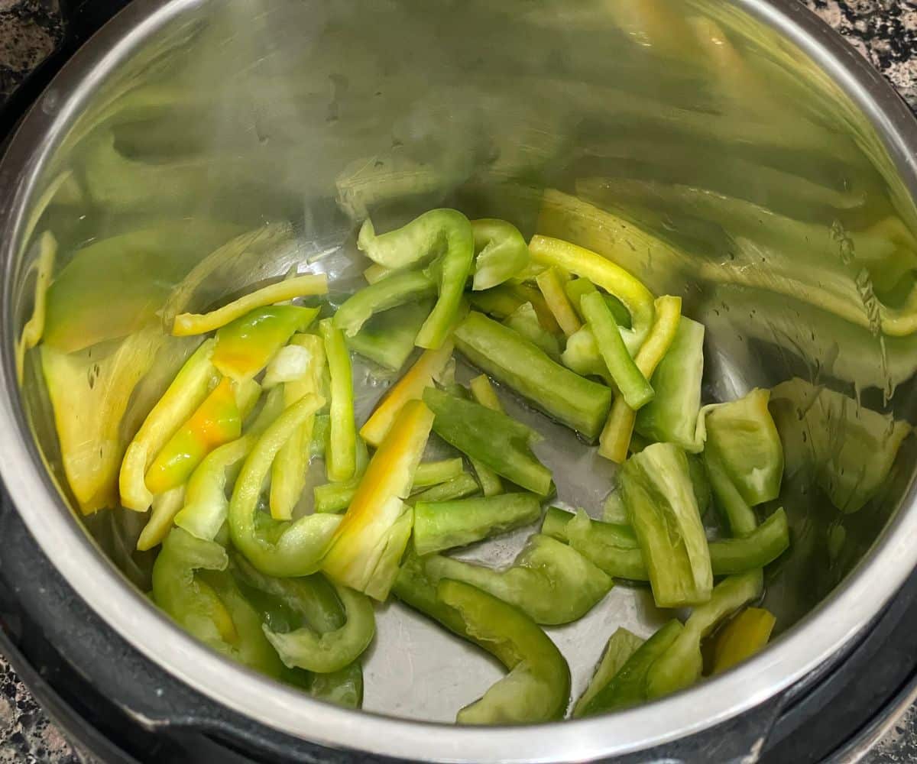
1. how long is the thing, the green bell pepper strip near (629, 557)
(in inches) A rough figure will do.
3 in
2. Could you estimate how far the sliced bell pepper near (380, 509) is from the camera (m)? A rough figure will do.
0.39 m
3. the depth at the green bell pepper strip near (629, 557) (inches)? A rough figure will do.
15 in
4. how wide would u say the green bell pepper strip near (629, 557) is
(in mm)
14 mm
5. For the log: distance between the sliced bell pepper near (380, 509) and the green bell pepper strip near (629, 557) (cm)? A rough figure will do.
7 cm
